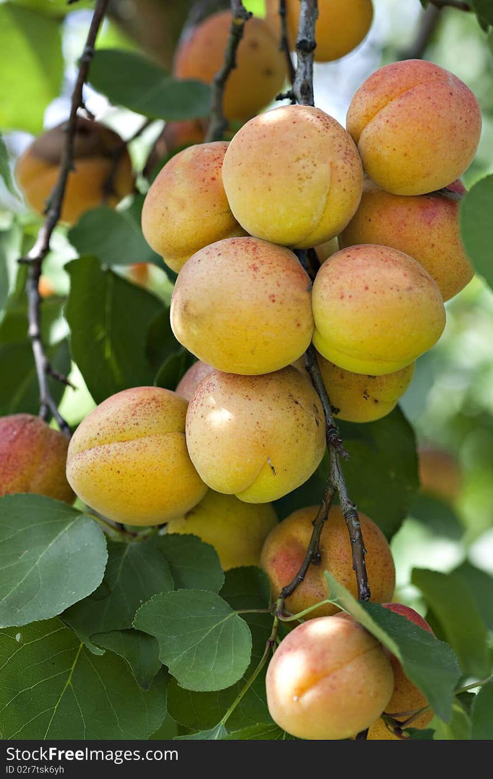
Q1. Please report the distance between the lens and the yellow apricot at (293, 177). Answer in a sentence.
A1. It's about 40.3 cm away.

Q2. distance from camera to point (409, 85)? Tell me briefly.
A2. Maybe 42.5 cm.

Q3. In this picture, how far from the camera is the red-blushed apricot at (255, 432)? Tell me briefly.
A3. 40.6 cm or so.

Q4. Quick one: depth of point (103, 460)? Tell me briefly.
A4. 43.0 cm.

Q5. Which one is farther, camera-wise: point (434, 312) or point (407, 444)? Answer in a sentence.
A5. The farther one is point (407, 444).

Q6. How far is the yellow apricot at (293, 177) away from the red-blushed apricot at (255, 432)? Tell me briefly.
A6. About 8.5 cm apart.

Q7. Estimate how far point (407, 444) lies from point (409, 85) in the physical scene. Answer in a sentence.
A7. I'd say 17.2 cm.

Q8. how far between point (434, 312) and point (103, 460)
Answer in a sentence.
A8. My estimate is 12.5 cm.

